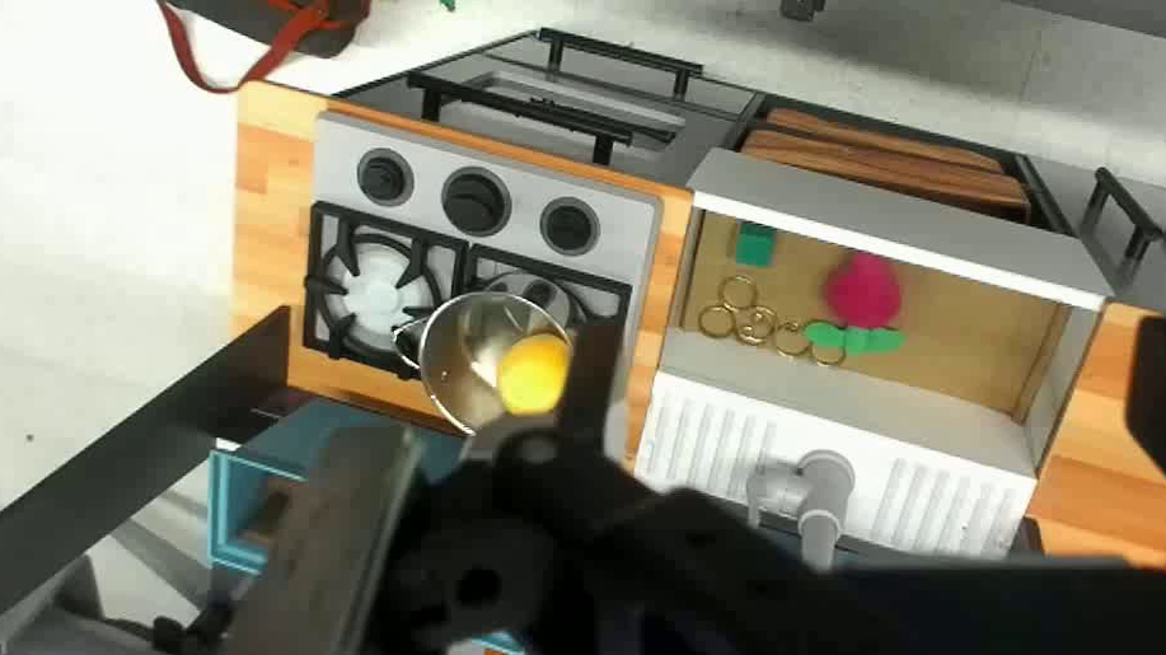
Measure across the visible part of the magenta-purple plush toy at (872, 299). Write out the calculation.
Physical size ≈ 6.6 cm
Opposite edges: (840, 268), (893, 319)
Size in the image = sqrt((893 - 840)^2 + (319 - 268)^2) = 74 px
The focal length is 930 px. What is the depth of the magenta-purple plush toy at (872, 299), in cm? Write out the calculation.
Distance = focal length * physical size / size in the image = 930 * 6.6 / 74 = 82.9 cm
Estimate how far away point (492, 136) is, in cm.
82.1
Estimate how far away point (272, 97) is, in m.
0.817
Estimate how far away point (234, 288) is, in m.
0.886
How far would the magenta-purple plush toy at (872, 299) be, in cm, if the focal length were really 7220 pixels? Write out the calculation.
Distance = focal length * physical size / size in the image = 7220 * 6.6 / 74 = 643.9 cm
